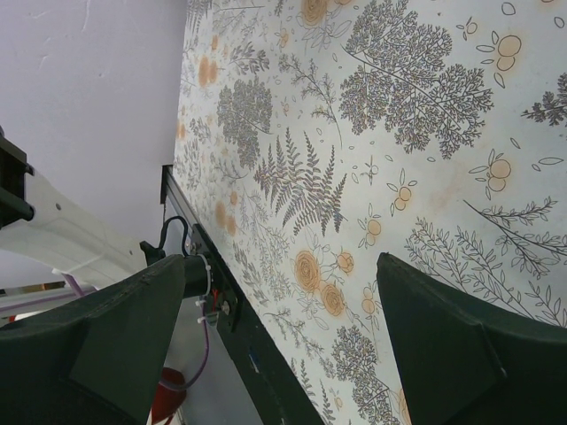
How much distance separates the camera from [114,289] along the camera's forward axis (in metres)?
0.10

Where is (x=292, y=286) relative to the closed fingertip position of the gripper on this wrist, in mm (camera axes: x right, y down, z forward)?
(10, 52, 203)

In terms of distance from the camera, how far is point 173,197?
0.73 meters

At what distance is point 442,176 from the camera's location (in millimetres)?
205

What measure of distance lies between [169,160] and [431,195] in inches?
25.01

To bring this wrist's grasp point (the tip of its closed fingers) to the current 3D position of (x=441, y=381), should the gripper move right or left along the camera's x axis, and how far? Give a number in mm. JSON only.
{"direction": "right", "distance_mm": 42}

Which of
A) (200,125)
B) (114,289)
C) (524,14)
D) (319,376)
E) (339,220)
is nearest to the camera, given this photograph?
(114,289)

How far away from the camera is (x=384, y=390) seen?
25.5cm

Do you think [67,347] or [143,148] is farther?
[143,148]

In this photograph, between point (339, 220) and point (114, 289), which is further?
point (339, 220)

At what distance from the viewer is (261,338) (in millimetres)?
422

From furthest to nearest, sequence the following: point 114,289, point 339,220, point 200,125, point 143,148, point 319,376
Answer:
point 143,148, point 200,125, point 319,376, point 339,220, point 114,289

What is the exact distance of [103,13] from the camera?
0.55 m

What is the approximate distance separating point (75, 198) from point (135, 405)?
0.71 meters

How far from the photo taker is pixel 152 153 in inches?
28.22

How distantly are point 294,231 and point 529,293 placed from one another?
0.678 feet

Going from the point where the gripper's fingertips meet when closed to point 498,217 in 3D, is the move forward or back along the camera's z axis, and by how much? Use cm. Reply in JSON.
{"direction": "forward", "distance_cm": 3.0}

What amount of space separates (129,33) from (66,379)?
0.66 metres

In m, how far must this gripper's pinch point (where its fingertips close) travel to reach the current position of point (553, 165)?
0.13

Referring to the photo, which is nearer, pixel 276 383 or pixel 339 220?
pixel 339 220

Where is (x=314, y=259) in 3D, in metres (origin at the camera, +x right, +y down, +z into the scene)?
(0.028, 0.040, 0.318)

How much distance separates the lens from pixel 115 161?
27.19 inches

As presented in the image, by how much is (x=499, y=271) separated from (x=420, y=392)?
0.360ft

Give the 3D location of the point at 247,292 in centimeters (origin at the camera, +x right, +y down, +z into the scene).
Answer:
(-4.6, 9.7, 44.5)

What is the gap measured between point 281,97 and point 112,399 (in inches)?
12.23

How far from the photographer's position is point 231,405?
524 mm

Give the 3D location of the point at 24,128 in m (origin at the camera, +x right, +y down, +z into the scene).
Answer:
(-0.443, -0.150, 0.587)
